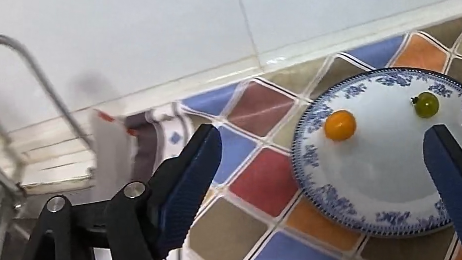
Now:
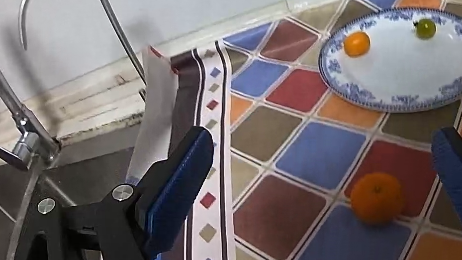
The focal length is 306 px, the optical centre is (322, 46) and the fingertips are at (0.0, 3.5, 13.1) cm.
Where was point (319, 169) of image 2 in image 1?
out of view
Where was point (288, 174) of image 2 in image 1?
out of view
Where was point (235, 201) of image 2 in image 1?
out of view
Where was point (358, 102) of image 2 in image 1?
[334, 219]
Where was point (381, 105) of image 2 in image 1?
[362, 226]
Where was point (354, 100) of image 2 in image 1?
[330, 215]
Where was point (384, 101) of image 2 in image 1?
[366, 220]
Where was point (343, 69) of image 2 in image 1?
[321, 161]
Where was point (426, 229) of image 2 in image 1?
out of view
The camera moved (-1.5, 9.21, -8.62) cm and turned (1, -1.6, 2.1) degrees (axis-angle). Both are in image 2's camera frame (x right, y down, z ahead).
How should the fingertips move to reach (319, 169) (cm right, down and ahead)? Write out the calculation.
Same point in image 1: out of view, so can't triangulate
Depth ≈ 26.9 cm
Right of the camera ≈ -0.3 cm
Down from the camera ≈ 11.4 cm
Offset = (right, down, depth) - fingertips = (-0.3, 11.4, 26.9) - (0.0, 3.5, 13.1) = (-0.3, 7.9, 13.8) cm
Between the fingers? no
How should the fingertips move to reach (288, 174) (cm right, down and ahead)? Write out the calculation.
Same point in image 1: out of view, so can't triangulate
Depth ≈ 27.0 cm
Right of the camera ≈ -3.2 cm
Down from the camera ≈ 12.0 cm
Offset = (right, down, depth) - fingertips = (-3.2, 12.0, 27.0) - (0.0, 3.5, 13.1) = (-3.2, 8.5, 13.9) cm
Between the fingers? no
